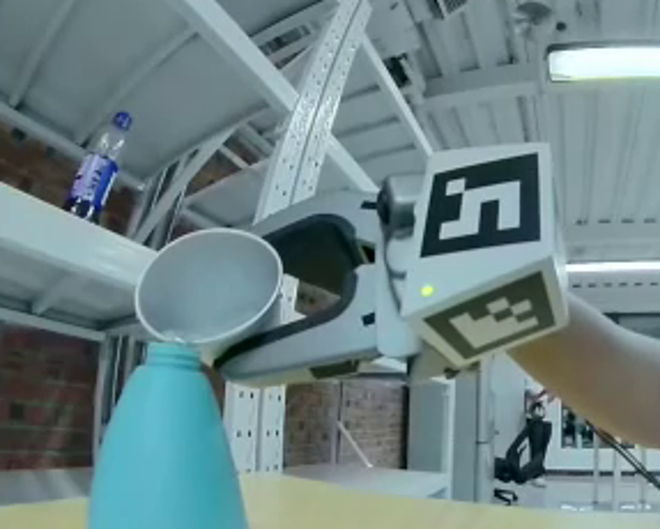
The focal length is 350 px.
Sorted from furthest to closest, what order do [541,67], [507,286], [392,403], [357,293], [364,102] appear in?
[392,403], [541,67], [364,102], [357,293], [507,286]

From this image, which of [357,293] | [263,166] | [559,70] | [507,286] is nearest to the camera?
[507,286]

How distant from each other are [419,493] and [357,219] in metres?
1.055

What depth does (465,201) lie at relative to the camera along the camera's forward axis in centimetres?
15.4

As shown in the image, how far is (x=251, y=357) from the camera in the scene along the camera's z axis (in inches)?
7.88

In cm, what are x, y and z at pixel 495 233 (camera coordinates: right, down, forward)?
(6.5, -1.6, 13.5)

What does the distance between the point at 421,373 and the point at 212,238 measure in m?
0.145

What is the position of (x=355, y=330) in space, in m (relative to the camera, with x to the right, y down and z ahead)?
(0.012, 0.034, 0.185)

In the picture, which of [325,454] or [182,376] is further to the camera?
[325,454]

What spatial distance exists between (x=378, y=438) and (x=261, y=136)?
1704 millimetres

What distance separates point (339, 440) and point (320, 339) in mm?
1572

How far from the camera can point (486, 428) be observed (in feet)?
6.369

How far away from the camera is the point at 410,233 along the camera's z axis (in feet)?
0.596

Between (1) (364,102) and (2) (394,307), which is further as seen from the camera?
(1) (364,102)

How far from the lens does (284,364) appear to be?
0.630ft

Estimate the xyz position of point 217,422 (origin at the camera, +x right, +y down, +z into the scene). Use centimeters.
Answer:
(-5.8, 7.1, 16.7)

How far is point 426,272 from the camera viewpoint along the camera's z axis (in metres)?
0.146

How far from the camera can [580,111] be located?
1965 mm

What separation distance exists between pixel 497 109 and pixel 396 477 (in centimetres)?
236.7

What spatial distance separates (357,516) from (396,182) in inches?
13.07

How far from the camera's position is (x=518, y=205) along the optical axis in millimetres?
136

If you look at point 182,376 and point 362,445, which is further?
point 362,445

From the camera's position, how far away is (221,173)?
4.620 ft
